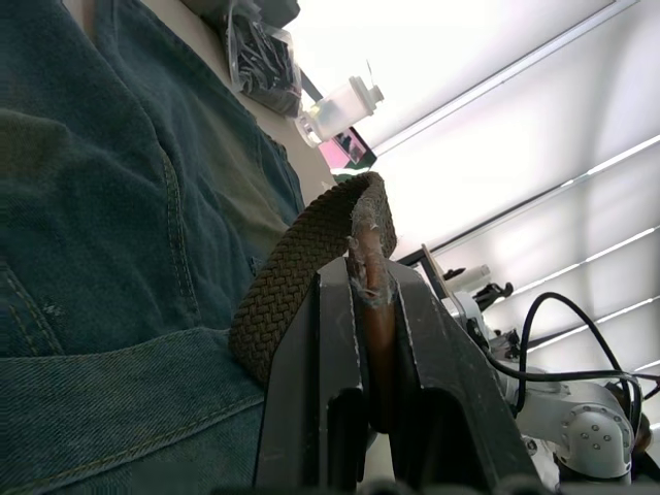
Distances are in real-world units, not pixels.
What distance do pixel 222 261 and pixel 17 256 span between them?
0.423 feet

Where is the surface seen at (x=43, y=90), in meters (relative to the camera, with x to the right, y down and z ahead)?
(-0.139, -0.077, 0.196)

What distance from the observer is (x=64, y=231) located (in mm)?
168

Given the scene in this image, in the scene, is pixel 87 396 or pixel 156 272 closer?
pixel 87 396

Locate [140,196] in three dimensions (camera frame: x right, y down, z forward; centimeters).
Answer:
(-10.1, -2.7, 21.5)

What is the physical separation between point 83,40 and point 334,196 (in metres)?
0.193

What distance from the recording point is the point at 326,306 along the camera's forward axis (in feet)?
0.229

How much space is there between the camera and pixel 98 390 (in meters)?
0.139

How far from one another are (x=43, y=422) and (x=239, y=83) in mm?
456

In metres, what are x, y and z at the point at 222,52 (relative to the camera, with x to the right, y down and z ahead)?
(-0.138, -0.251, 0.518)

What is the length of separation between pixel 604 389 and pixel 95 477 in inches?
17.37

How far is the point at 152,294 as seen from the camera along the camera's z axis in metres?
0.197

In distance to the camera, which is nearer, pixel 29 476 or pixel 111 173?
pixel 29 476

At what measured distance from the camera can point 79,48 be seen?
0.229 m

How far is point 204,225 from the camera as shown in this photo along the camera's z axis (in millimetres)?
270

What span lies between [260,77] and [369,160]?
865 mm

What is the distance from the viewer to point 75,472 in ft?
0.391

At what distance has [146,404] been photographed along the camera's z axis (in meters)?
0.148

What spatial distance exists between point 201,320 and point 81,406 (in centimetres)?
9.0

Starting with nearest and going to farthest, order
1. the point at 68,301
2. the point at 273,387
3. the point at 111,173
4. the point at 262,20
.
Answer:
the point at 273,387, the point at 68,301, the point at 111,173, the point at 262,20

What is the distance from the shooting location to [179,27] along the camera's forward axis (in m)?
0.440

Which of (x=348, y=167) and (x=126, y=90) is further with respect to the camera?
(x=348, y=167)

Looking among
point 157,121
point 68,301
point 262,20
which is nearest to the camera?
point 68,301
